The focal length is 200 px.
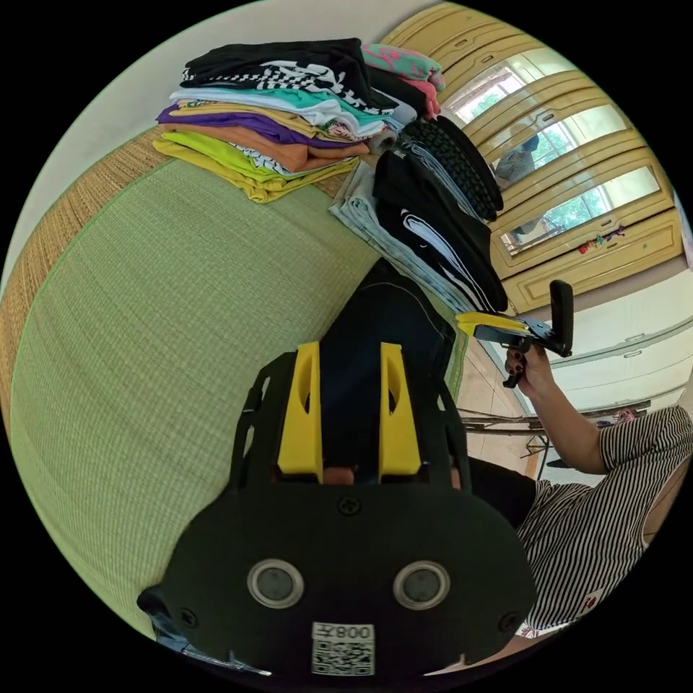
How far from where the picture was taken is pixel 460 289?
493 mm

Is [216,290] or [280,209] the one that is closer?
[216,290]

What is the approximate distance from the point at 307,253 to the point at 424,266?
0.953 feet

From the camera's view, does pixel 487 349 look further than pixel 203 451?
Yes

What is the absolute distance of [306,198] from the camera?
0.394 m

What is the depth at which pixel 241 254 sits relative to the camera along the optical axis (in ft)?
1.010

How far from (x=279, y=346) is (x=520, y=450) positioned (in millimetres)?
3779

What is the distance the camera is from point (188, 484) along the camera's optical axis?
8.23 inches

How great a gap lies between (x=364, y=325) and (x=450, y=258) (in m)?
0.273

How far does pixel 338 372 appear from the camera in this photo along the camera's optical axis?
1.115 ft

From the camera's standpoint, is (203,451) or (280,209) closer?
(203,451)

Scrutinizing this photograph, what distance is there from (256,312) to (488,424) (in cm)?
171.0

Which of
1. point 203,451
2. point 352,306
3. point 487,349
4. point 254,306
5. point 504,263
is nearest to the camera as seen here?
point 203,451

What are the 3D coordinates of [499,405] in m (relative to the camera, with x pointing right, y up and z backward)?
(1.851, -0.646, -2.056)

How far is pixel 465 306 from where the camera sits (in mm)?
527

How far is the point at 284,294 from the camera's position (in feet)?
1.096

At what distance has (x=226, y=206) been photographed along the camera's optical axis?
0.301m

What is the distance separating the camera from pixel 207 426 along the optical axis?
0.804 feet

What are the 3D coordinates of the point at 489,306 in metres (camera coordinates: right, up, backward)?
(0.410, 0.136, -0.501)

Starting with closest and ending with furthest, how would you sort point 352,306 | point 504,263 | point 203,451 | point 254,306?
point 203,451 < point 254,306 < point 352,306 < point 504,263

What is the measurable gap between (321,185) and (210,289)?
397 mm

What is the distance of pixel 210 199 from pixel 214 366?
1.142 ft

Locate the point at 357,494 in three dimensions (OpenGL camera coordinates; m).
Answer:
(0.002, -0.041, -0.050)
